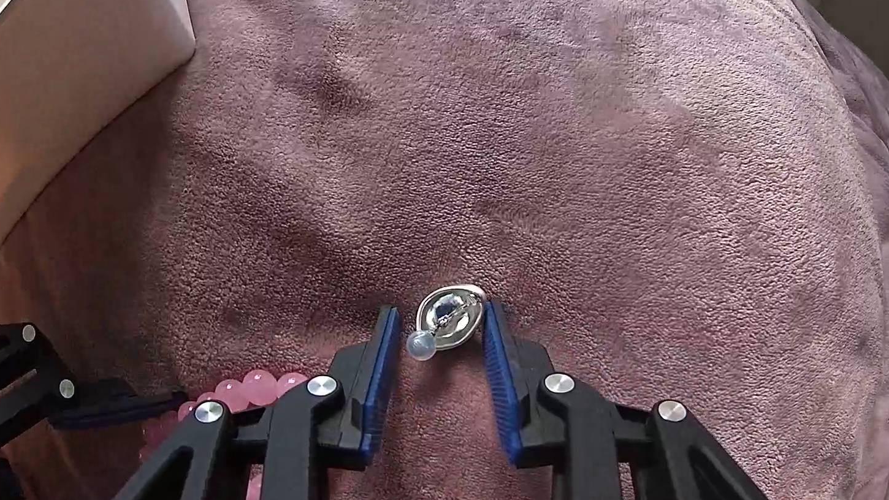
required jaw opening for the silver earring (inches) ... 0.7
nearer of the pink blanket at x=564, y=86 and the silver earring ... silver earring
